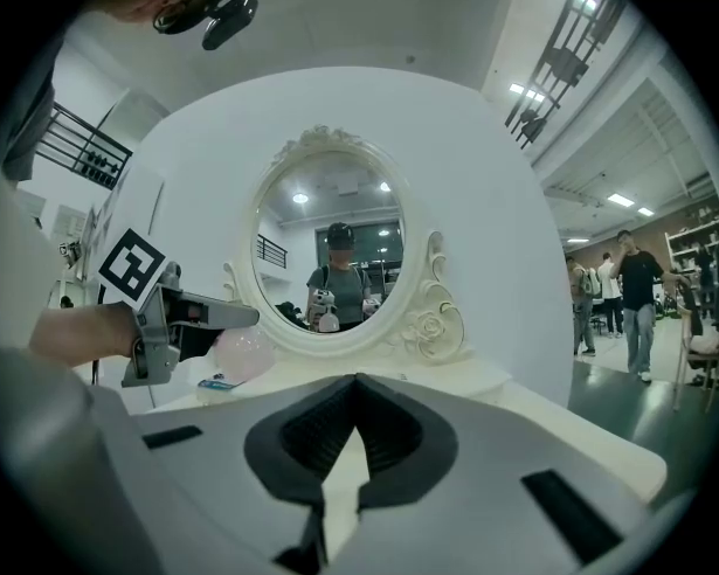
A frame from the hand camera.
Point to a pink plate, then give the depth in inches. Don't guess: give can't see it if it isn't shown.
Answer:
can't see it
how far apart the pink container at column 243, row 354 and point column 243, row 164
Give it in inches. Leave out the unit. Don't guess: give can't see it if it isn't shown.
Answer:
26.3
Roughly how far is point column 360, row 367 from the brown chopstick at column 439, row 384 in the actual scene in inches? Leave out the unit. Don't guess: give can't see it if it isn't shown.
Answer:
can't see it
